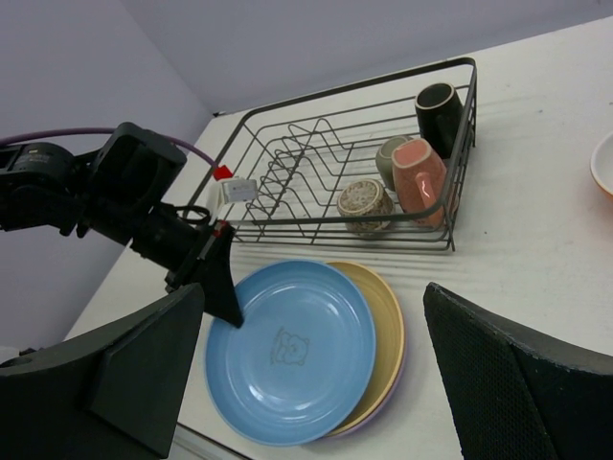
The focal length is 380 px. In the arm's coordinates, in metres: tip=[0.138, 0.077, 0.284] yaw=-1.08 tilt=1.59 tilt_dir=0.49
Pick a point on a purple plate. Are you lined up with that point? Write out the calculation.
Purple plate: pixel (379, 407)
Where the gripper would land if lowered straight down: (463, 433)
Gap right in the image ≈ -0.065 m
Gap up in the image ≈ 0.023 m
Image right, in the arm's axes = (cos(yaw), sin(yaw)) = (cos(-1.08), sin(-1.08)) = (0.471, -0.882)
Image up, in the arm's axes = (-sin(yaw), cos(yaw)) = (0.882, 0.471)
Move = gap right * image right + gap up * image up = -0.065 * (0.471, -0.882) + 0.023 * (0.882, 0.471) = (-0.010, 0.068) m
Target = tip + move = (0.138, 0.077) + (-0.010, 0.068) = (0.128, 0.145) m
Distance to move = sqrt((-0.010)^2 + 0.068^2) = 0.069 m
Lined up (within 0.02 m)? 0.069 >= 0.02, so no
